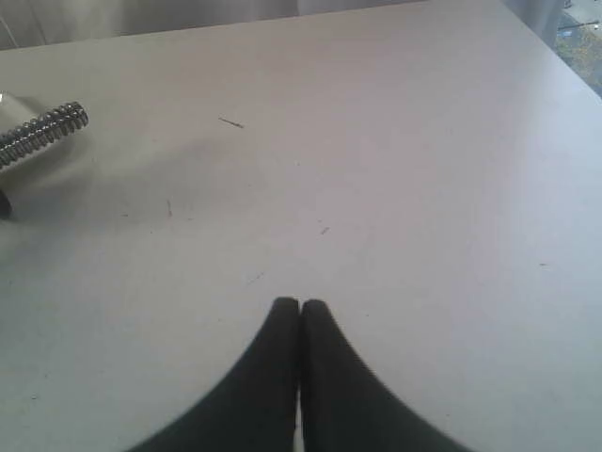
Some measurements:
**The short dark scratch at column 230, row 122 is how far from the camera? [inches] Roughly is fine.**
About 18 in from the camera.

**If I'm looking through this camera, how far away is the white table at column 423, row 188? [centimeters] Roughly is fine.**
35 cm or so.

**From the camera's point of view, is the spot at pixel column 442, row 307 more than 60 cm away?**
No

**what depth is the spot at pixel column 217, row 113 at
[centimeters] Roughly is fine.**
Around 47 cm.

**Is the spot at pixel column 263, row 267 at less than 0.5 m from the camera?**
Yes

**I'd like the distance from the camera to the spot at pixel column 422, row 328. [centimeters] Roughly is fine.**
Looks like 26 cm.

